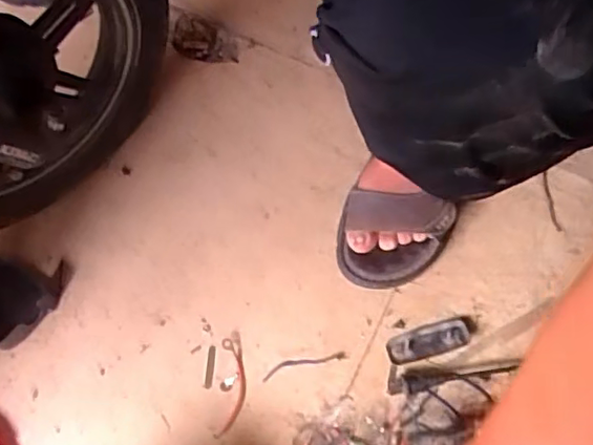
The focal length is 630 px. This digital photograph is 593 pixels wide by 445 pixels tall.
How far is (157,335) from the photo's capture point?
2.217ft

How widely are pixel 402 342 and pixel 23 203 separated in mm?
422

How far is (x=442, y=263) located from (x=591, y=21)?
0.500 metres

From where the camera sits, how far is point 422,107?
24.2cm

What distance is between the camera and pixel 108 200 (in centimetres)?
73.4

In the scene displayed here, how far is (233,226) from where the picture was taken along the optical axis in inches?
28.24

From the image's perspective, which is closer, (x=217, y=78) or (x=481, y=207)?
(x=481, y=207)

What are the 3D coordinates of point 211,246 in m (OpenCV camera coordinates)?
(-0.096, 0.027, 0.708)

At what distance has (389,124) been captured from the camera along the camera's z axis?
0.276 m

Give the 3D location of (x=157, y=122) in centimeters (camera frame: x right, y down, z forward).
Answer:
(-17.2, -12.4, 77.5)

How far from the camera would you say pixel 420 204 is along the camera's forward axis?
656 millimetres

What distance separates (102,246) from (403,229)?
0.339 metres

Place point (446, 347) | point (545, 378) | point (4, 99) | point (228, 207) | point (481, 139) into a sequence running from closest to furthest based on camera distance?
1. point (481, 139)
2. point (545, 378)
3. point (4, 99)
4. point (446, 347)
5. point (228, 207)

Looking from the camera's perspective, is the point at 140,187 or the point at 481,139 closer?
the point at 481,139

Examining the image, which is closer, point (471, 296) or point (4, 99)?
point (4, 99)

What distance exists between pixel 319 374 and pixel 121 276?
24.5 cm

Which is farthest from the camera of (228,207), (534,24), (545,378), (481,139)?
(228,207)

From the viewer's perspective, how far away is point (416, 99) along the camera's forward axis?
24.0cm

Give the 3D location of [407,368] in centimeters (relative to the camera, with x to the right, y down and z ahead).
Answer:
(11.4, 15.0, 64.2)

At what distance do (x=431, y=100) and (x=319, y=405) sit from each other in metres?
0.470

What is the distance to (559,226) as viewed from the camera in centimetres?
69.6

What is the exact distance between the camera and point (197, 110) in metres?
0.779

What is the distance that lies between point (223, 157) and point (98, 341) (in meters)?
0.253
